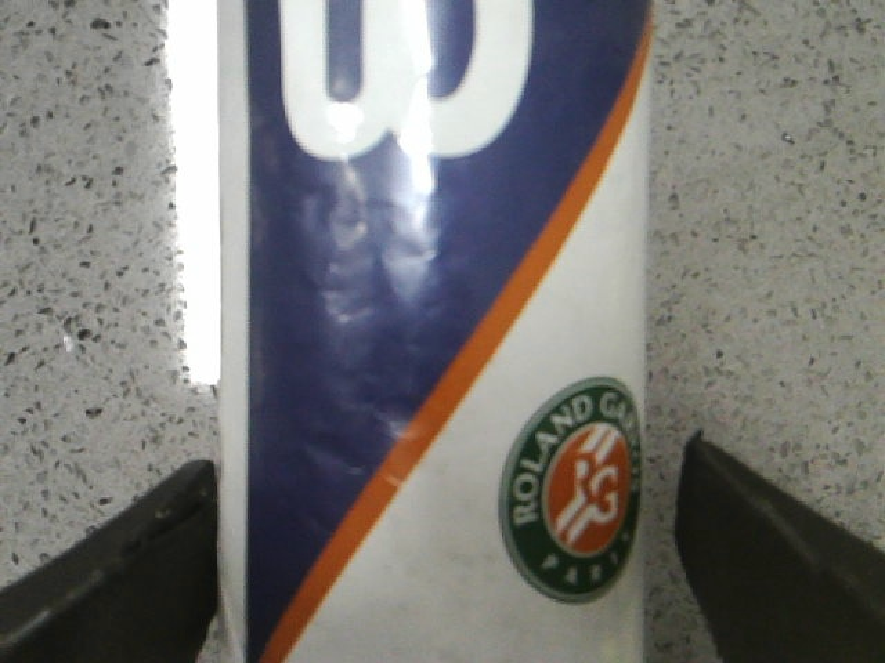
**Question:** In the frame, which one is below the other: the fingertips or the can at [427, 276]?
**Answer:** The fingertips appear below the can at [427, 276] in the frame.

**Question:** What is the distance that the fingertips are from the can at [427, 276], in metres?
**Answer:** That's about 0.056 metres.

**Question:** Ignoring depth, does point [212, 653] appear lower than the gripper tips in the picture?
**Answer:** Yes.

